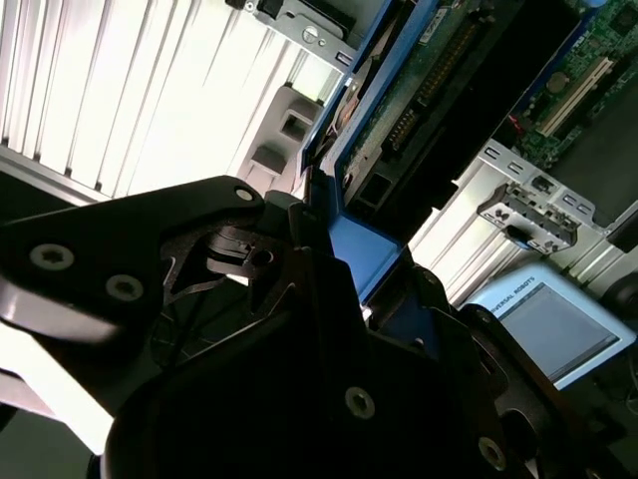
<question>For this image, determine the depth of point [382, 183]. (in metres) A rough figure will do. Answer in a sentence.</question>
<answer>Along the camera's viewing axis, point [382, 183] is 0.13 m out.</answer>
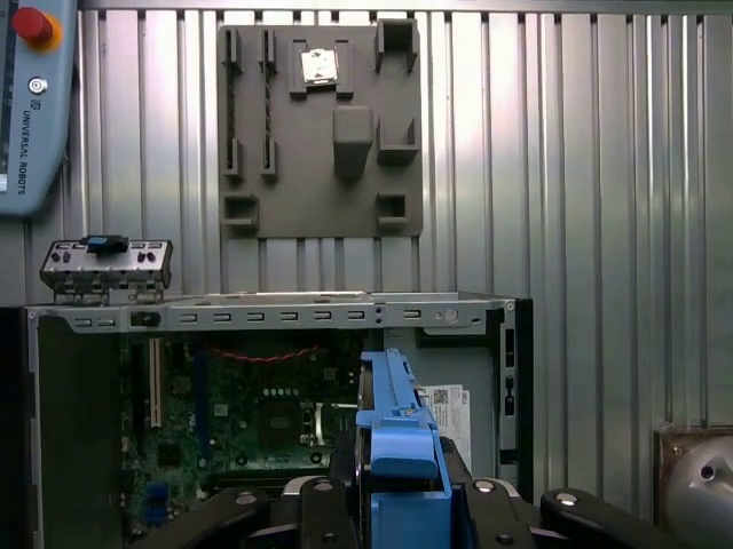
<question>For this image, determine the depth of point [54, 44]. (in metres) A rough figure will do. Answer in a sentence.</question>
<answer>Along the camera's viewing axis, point [54, 44] is 0.42 m out.</answer>
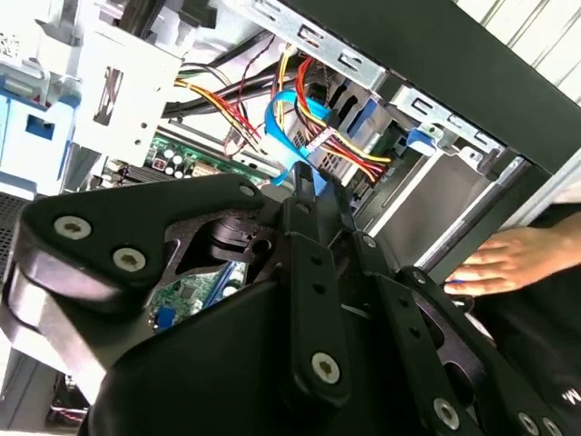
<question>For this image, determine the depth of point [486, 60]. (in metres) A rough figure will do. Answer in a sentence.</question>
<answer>Along the camera's viewing axis, point [486, 60] is 0.17 m out.</answer>
